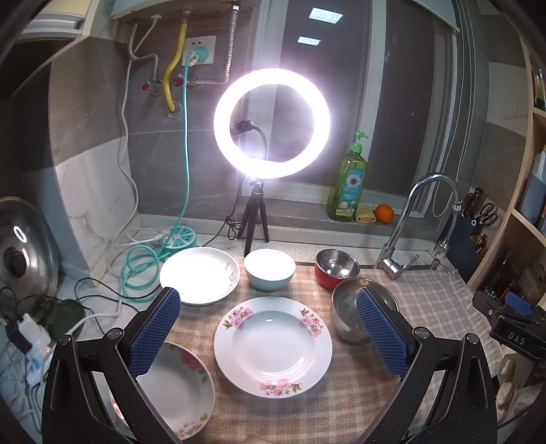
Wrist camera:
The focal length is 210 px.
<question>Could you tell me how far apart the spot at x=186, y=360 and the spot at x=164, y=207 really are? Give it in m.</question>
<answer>~0.494 metres</answer>
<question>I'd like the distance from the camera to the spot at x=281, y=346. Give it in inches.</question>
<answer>13.0 inches from the camera.</answer>
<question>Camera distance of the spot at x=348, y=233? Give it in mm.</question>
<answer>It's 663 millimetres away.</answer>
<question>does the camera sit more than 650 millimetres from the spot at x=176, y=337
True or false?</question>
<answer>False.</answer>
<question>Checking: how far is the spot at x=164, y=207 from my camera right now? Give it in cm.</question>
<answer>Depth: 62.0 centimetres.</answer>
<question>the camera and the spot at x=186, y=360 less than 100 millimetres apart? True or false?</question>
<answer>False.</answer>
